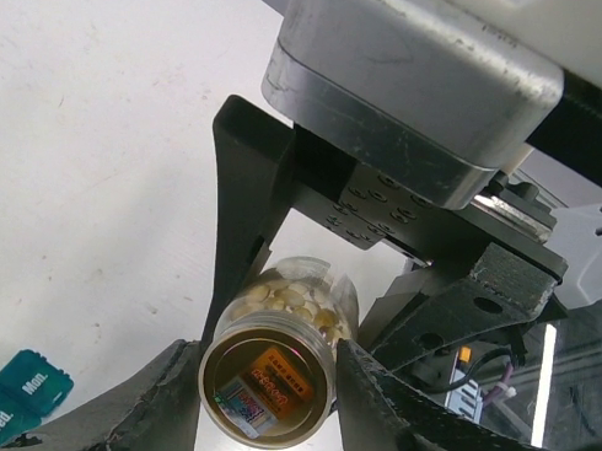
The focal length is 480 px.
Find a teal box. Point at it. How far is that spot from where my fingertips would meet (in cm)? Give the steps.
Where the fingertips would meet: pixel (268, 349), depth ~ 14.9 cm
Teal box: pixel (28, 379), depth ~ 29.4 cm
Ahead = object depth - fingertip depth = 29.4 - 14.9 = 14.5 cm
Right of the fingertips ~ -14.7 cm
Down from the fingertips ~ 3.6 cm
Distance = sqrt(ahead**2 + right**2 + down**2) = sqrt(14.5**2 + (-14.7)**2 + 3.6**2) = 21.0 cm
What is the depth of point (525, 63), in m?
0.063
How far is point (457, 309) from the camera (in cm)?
13.9
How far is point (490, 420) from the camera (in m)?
0.464
